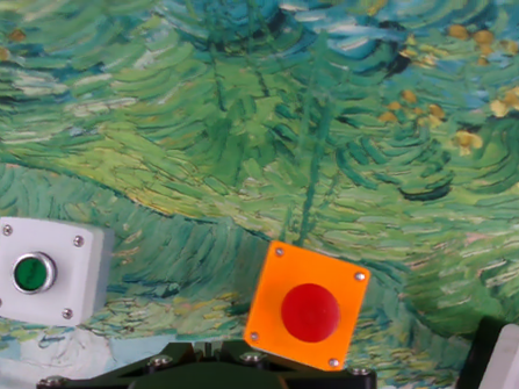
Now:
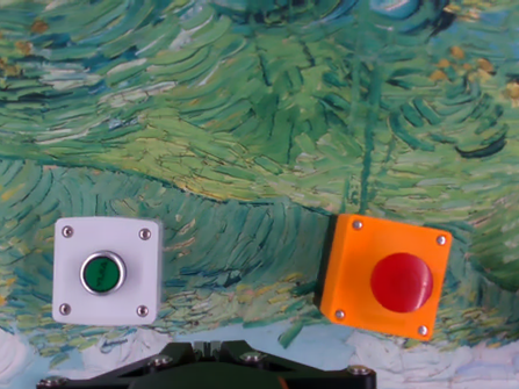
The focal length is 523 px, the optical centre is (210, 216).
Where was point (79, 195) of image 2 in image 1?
[36, 195]
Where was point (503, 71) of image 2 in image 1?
[454, 119]
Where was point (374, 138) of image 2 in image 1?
[319, 171]
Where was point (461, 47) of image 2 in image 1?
[414, 91]
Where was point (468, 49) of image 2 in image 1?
[421, 94]
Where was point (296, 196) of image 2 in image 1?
[239, 219]
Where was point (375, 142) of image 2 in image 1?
[320, 175]
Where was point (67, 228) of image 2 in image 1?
[8, 227]
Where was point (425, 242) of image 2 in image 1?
[342, 276]
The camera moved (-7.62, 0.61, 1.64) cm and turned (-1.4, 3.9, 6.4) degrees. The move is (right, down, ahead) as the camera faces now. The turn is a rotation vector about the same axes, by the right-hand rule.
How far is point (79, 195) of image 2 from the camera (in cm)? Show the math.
Match in image 1: (36, 195)
Lens distortion: small
Corrected for the turn = (36, 195) rotated by (1.4, -3.9, -6.4) degrees = (-7, 204)
Shift in x = -7 − 79 = -86 px
Pixels from centre = -7 − 210 = -217 px
Depth = (focal length × move right − pixels from centre × move ahead) ÷ shift = (523 × (-7.62) − (-217) × 1.64) ÷ (-86) = (-3985.26 − (-355.88)) ÷ (-86) = -3629.38 ÷ (-86) = 42.2 cm
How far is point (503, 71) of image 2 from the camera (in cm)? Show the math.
Match in image 1: (454, 119)
Lens distortion: small
Corrected for the turn = (454, 119) rotated by (1.4, -3.9, -6.4) degrees = (401, 85)
Shift in x = 401 − 503 = -102 px
Pixels from centre = 401 − 210 = 191 px
Depth = (focal length × move right − pixels from centre × move ahead) ÷ shift = (523 × (-7.62) − 191 × 1.64) ÷ (-102) = (-3985.26 − 313.24) ÷ (-102) = -4298.5 ÷ (-102) = 42.1 cm
